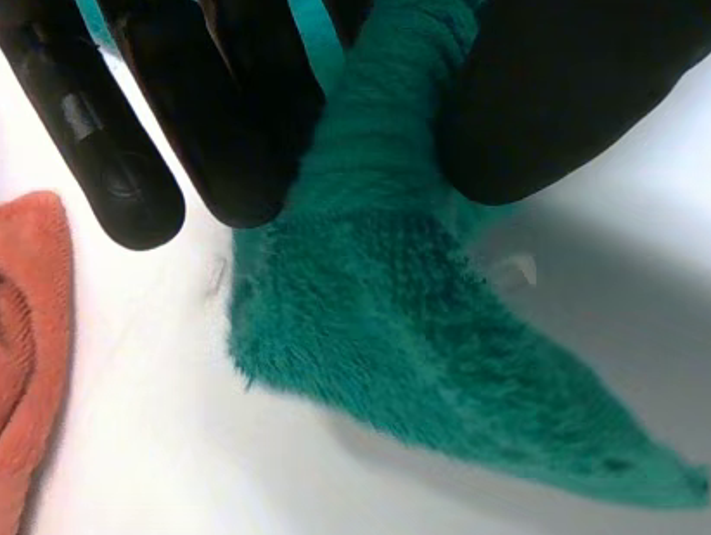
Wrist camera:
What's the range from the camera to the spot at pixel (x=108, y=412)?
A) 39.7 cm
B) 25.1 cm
B
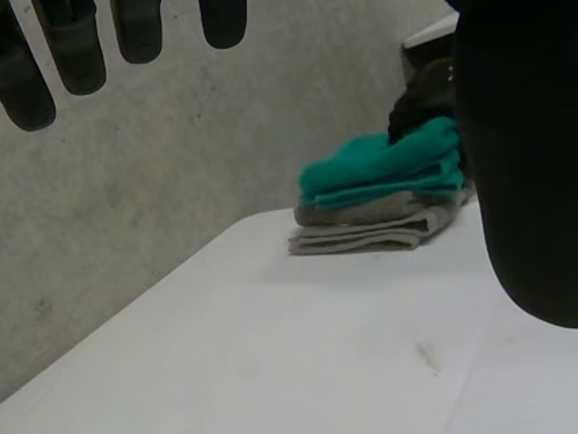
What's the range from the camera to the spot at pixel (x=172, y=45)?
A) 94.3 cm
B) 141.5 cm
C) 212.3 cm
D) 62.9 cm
A
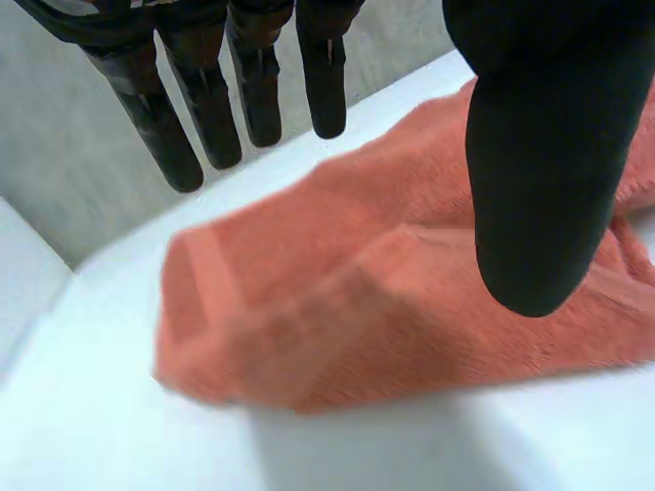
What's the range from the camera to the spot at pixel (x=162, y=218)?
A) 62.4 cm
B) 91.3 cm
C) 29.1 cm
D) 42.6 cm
A
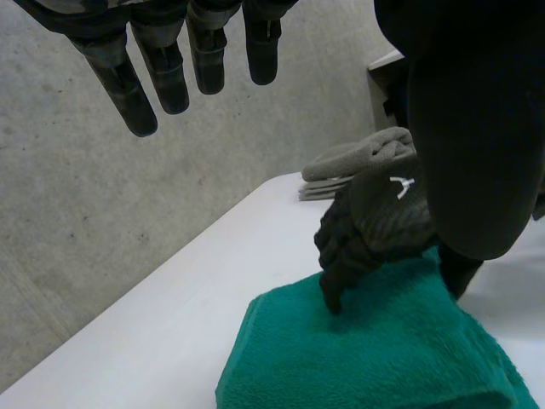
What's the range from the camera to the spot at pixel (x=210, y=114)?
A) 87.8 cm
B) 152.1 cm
A
